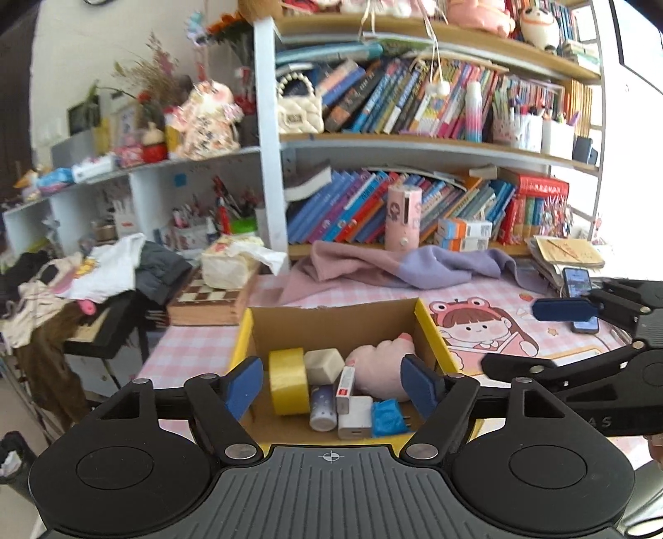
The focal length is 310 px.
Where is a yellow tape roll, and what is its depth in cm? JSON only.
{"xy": [289, 386], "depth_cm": 34.2}
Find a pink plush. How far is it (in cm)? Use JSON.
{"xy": [376, 365], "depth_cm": 38.6}
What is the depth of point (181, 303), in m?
0.55
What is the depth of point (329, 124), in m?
0.66
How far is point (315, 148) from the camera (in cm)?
87.2
